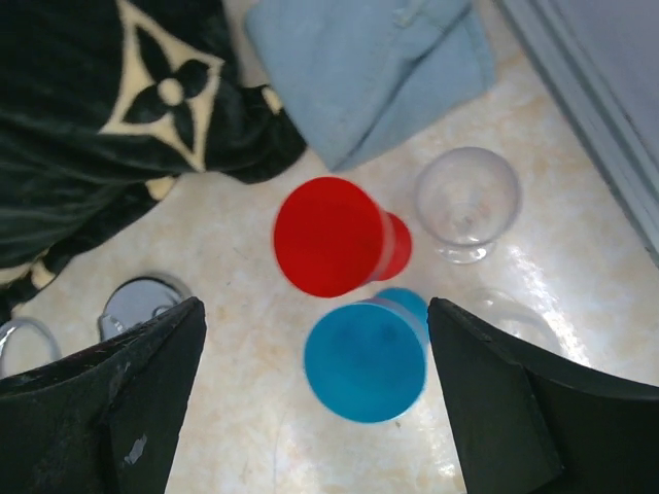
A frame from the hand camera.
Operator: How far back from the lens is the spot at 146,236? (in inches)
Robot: 20.8 inches
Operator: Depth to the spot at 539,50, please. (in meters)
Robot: 0.396 meters
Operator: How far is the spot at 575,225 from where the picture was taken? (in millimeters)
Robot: 379 millimeters
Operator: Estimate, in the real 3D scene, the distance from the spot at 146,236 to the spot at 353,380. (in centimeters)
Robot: 37.6 centimeters
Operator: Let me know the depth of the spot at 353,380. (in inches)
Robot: 10.9 inches
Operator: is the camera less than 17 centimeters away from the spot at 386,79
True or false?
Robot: false
